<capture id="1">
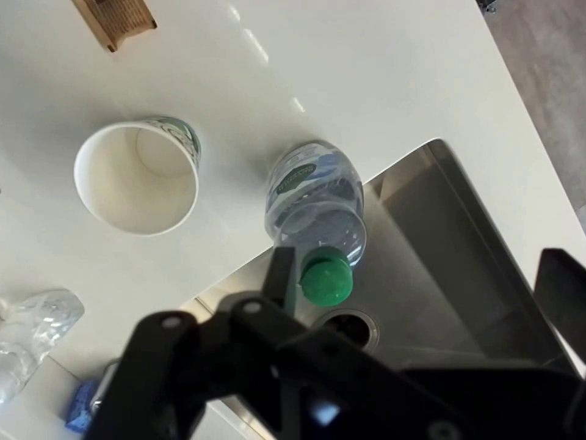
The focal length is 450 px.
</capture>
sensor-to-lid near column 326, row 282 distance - 0.251 metres
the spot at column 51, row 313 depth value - 0.489 metres
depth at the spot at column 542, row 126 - 1.325 metres
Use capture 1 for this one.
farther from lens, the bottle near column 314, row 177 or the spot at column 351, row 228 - the bottle near column 314, row 177
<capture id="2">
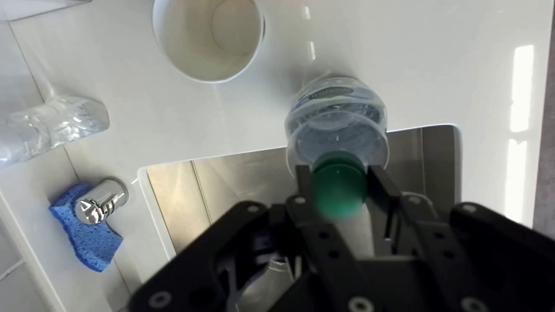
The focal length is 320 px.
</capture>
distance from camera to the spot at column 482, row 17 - 0.324 metres
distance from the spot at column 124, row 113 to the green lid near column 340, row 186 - 0.344 metres
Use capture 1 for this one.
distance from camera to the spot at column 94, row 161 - 0.361 metres
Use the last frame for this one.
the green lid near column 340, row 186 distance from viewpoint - 0.161 metres
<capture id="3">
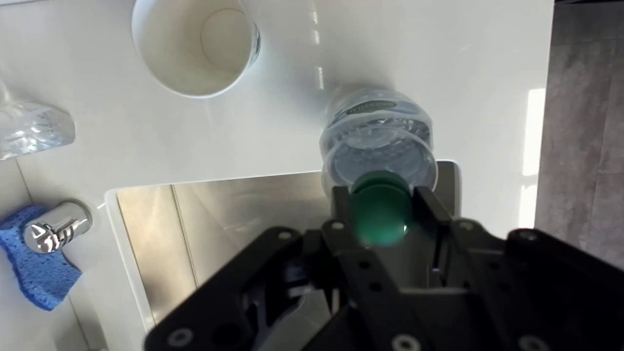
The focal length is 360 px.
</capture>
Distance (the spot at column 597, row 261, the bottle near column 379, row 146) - 0.113 metres
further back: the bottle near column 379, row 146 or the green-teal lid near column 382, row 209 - the bottle
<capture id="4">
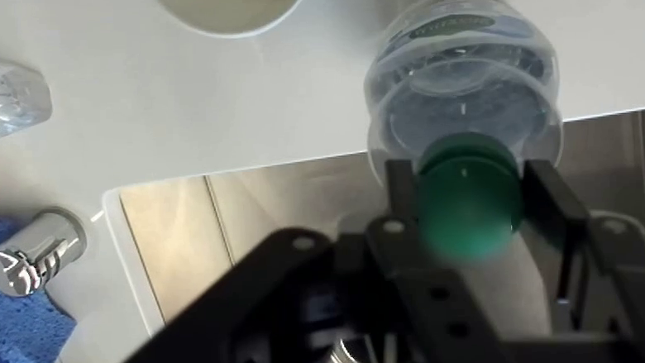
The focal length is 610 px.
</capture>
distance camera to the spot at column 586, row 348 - 0.094 metres
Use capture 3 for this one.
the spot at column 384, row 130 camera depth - 0.207 metres
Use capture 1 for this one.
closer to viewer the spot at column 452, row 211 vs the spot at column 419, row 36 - the spot at column 419, row 36
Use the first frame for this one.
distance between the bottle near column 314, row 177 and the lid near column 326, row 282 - 0.114 metres
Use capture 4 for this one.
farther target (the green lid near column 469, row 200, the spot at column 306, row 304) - the green lid near column 469, row 200
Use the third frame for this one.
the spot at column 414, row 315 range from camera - 0.077 metres
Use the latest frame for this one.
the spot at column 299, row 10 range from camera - 0.375 metres
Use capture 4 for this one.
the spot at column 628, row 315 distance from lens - 0.091 metres
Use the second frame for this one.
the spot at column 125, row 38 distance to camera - 0.372 metres
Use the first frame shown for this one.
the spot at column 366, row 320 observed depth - 0.756 metres
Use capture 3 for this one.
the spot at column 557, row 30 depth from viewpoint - 1.126 metres
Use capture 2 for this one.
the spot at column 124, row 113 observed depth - 0.407 metres
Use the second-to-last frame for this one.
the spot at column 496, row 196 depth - 0.405 metres
